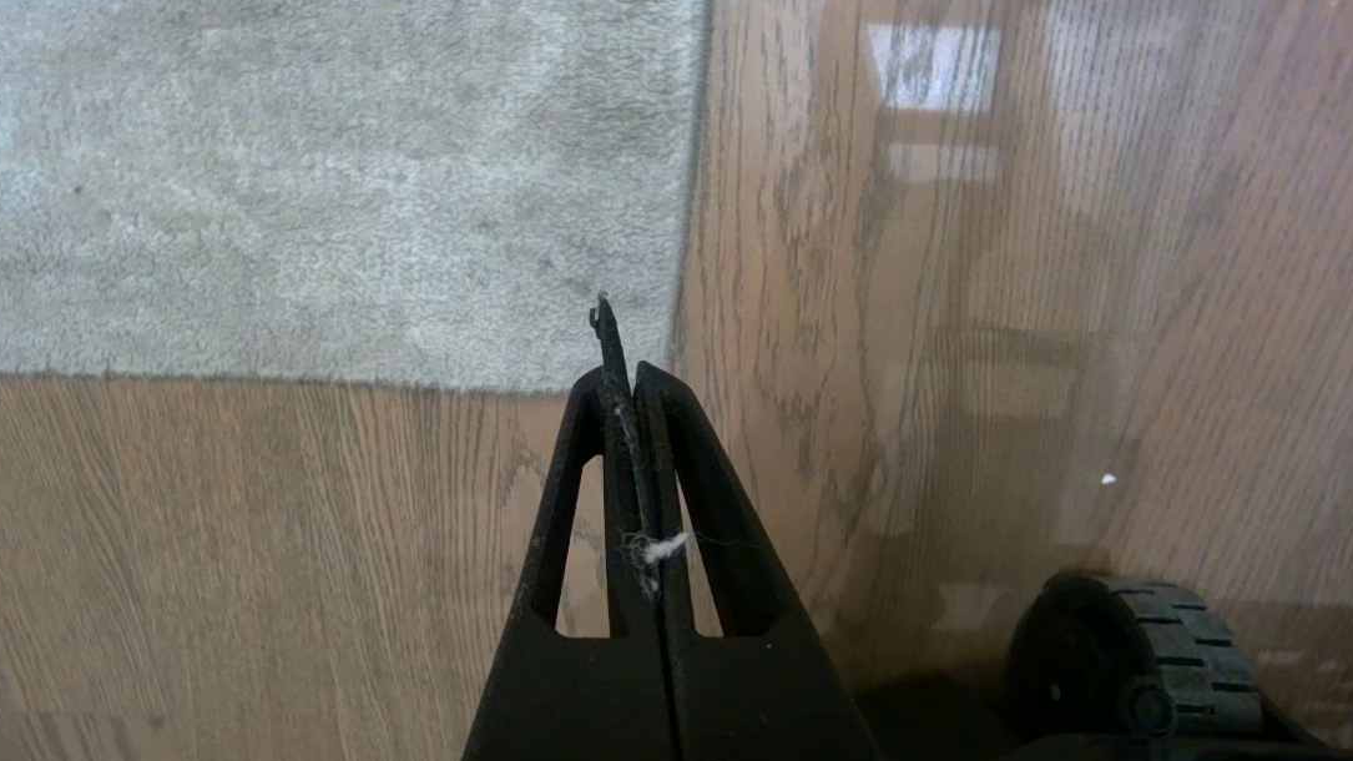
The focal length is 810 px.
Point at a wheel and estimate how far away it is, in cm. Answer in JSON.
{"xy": [1127, 664], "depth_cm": 44.4}
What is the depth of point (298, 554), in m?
0.556
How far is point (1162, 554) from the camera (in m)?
0.530
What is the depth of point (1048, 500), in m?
0.517
